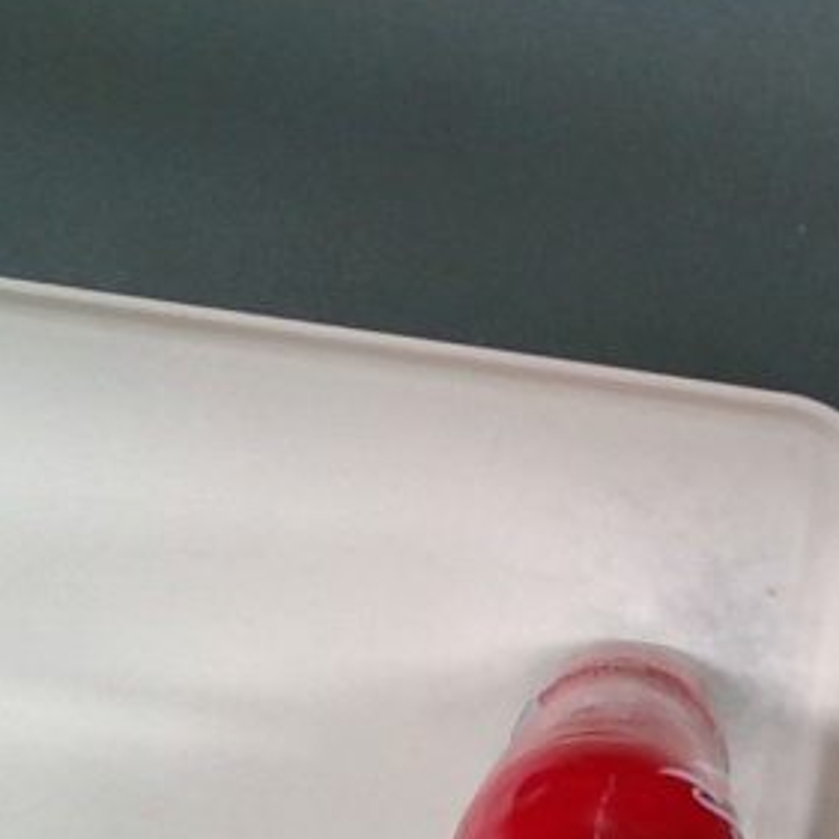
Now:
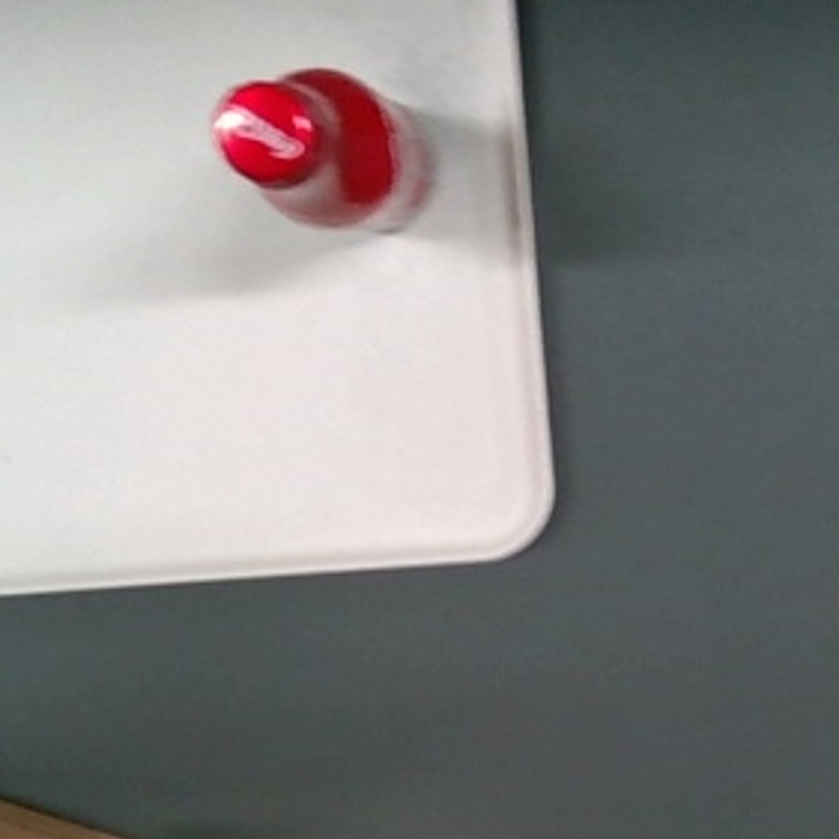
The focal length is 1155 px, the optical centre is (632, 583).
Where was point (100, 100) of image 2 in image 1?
[233, 544]
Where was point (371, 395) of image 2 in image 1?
out of view
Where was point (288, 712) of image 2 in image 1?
out of view
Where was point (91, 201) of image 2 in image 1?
[177, 682]
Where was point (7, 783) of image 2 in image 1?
out of view
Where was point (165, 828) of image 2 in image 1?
out of view
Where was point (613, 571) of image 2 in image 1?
out of view
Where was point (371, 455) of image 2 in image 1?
out of view
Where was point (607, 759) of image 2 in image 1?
out of view
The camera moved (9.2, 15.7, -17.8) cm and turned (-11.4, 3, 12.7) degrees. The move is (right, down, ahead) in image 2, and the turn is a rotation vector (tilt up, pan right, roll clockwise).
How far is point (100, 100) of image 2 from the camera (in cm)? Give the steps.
Same point in image 1: (233, 544)
Lens distortion: small
Corrected for the turn = (233, 544) rotated by (11.4, -3, -12.7) degrees = (131, 409)
Shift in y = 409 - 100 = 309 px
Pixels from centre = 409 - 583 = -174 px
Depth = (focal length * move down - pixels from centre * move ahead) / shift = (1155 * 15.7 - (-174) * (-17.8)) / 309 = (18133.5 - 3097.2) / 309 = 15036.3 / 309 = 48.7 cm
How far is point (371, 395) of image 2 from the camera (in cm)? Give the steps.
Same point in image 1: out of view, so can't triangulate
Depth: about 51.7 cm
